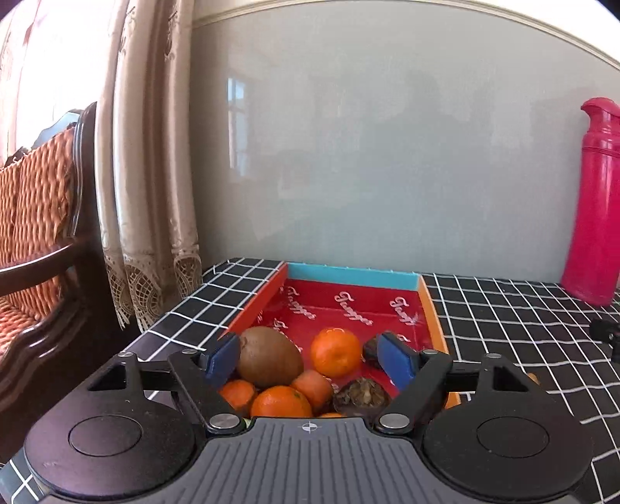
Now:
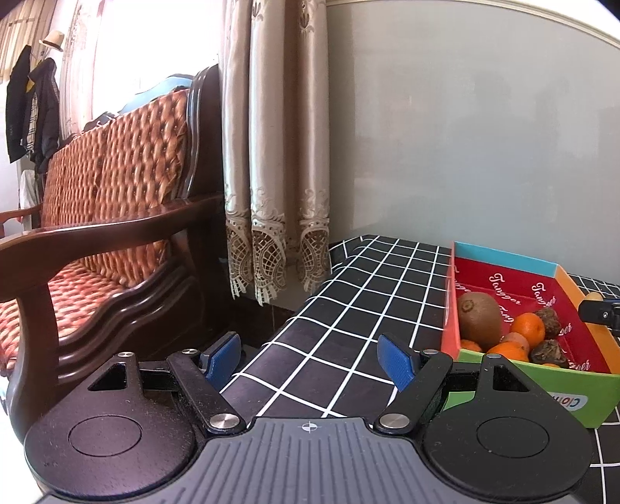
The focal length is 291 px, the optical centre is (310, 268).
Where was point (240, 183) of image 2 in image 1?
[111, 220]
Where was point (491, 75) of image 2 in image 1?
[358, 75]
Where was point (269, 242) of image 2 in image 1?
[139, 275]
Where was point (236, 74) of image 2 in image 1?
[104, 113]
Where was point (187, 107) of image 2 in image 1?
[73, 146]
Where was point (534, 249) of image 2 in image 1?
[418, 254]
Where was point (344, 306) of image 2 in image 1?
[166, 340]
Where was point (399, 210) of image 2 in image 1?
[266, 230]
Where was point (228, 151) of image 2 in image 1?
[98, 190]
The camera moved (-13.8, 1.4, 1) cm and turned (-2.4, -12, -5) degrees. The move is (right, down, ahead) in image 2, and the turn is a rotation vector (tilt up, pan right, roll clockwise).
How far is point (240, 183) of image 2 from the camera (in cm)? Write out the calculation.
In image 1: (111, 220)
Lens distortion: too large to triangulate
Depth ≈ 49.9 cm
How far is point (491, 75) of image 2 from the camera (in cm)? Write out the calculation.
In image 1: (358, 75)
Lens distortion: too large to triangulate
Depth ≈ 37.3 cm
